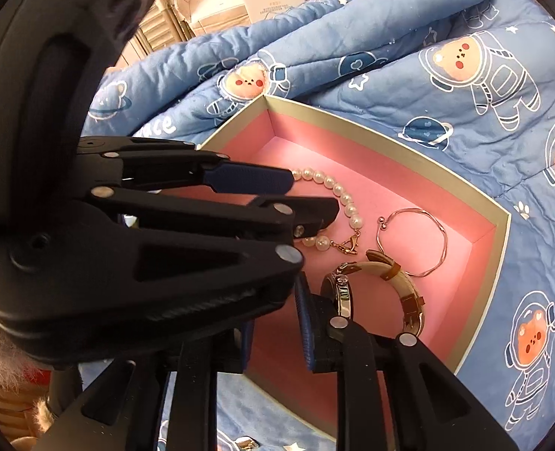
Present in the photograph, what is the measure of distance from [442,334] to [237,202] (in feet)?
0.57

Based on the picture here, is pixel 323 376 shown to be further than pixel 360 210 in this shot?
No

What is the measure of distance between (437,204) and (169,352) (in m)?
0.17

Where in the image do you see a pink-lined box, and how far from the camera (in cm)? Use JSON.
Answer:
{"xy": [375, 158], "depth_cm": 14.3}

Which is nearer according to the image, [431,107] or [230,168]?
[230,168]

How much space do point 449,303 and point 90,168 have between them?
0.20 metres

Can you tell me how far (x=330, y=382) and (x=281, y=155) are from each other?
17.6cm

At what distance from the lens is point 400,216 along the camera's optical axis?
0.485 feet

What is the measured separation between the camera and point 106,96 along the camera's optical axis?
0.17m

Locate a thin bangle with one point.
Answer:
(412,239)

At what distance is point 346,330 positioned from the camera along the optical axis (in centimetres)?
7.3

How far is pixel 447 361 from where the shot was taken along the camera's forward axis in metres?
0.08

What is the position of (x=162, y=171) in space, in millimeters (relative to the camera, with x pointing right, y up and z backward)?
(-56, 26, -100)

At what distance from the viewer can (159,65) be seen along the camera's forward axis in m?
0.17

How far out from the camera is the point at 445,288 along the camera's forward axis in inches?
4.73

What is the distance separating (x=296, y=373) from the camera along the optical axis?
0.393 feet

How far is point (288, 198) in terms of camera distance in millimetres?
98

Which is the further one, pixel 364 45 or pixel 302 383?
pixel 364 45

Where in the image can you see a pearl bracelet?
[345, 196]

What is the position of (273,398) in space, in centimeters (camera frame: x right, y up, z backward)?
(-0.1, -7.3, -7.7)
